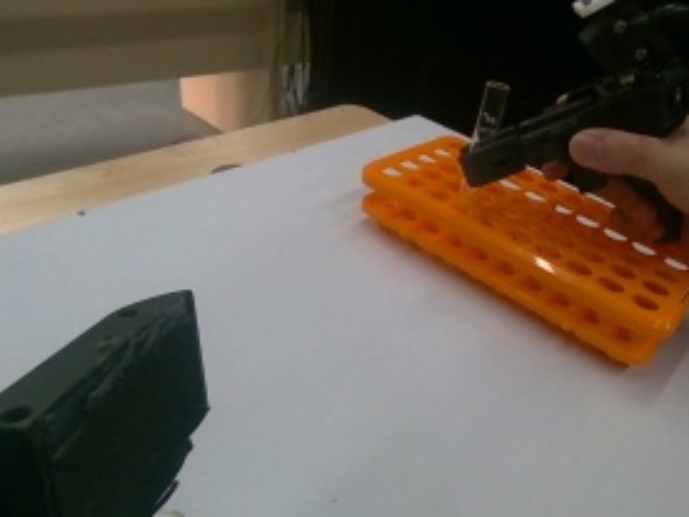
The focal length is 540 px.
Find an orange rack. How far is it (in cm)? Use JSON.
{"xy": [520, 231], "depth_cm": 37.2}
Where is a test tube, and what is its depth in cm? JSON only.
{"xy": [495, 96], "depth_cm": 34.5}
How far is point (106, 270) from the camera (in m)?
0.342
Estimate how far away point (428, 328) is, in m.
0.351
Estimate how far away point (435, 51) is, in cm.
131.8
